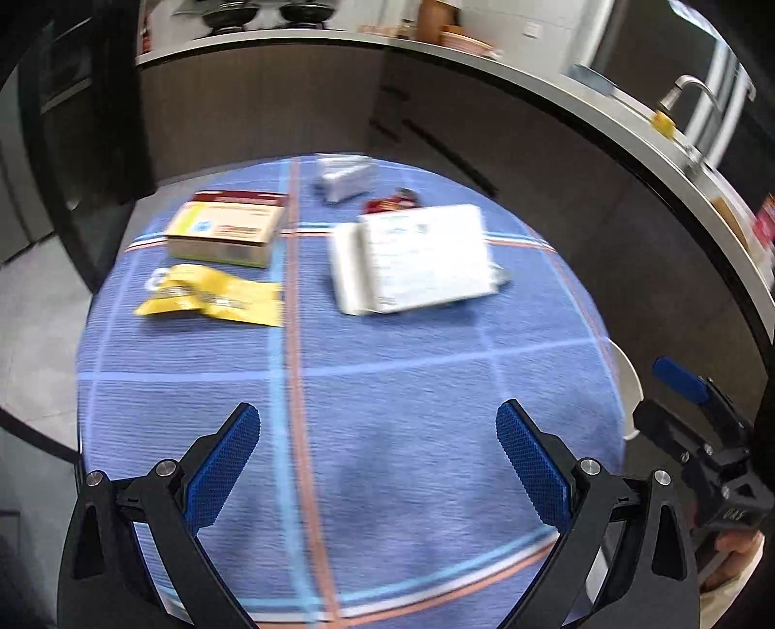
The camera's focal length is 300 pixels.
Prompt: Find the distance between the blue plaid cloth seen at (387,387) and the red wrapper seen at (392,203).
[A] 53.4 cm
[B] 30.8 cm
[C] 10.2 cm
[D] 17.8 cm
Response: [D]

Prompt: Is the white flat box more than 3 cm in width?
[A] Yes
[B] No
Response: [A]

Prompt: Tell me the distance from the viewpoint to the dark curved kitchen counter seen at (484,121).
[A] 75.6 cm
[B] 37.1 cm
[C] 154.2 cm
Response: [A]

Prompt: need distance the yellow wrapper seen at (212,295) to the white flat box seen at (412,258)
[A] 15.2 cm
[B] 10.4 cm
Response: [A]

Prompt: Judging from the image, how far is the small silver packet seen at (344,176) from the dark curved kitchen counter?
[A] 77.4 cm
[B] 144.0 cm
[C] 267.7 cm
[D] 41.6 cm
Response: [A]

